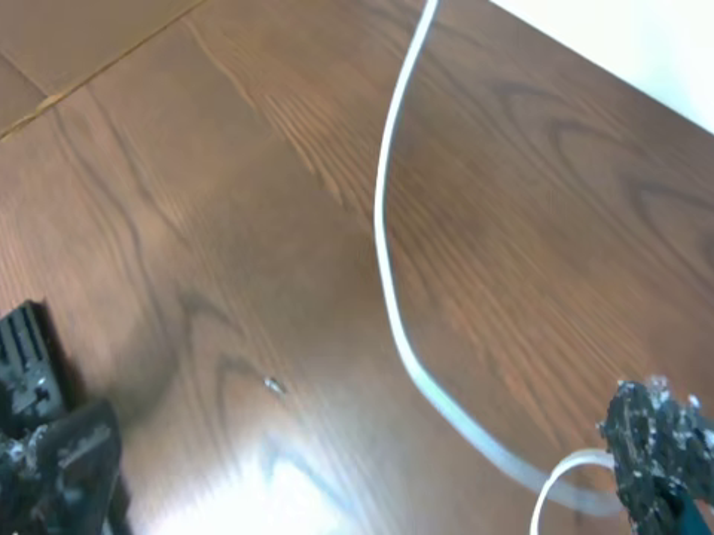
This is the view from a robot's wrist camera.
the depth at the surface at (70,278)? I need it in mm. Depth: 640 mm.
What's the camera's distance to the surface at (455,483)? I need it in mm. I'd estimate 434 mm.
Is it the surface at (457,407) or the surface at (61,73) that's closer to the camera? The surface at (457,407) is nearer the lens.
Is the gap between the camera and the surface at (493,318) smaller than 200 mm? no
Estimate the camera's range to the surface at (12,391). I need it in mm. I'd say 551 mm.
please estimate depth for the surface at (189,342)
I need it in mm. Depth: 558 mm.
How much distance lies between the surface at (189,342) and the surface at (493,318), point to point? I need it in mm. Around 341 mm.
